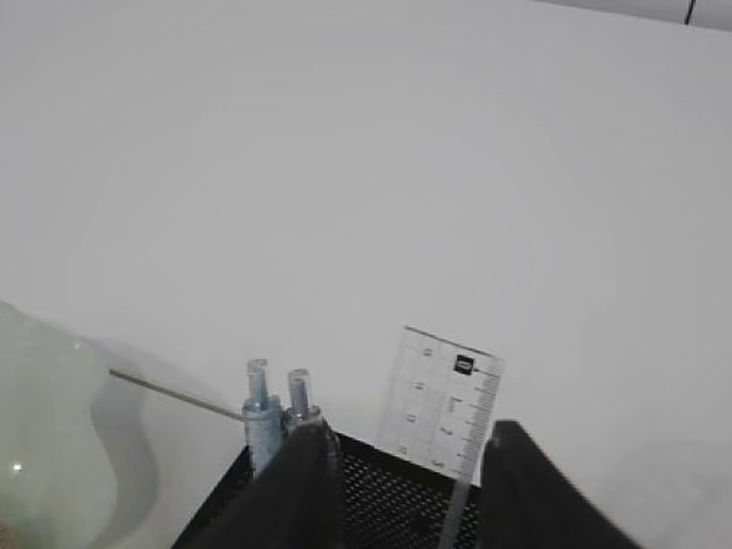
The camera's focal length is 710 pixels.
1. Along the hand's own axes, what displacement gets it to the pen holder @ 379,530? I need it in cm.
left by 0.6 centimeters, then down by 7.5 centimeters, then forward by 6.0 centimeters
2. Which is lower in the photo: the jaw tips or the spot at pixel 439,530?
the spot at pixel 439,530
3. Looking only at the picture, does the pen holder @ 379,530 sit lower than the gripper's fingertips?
yes
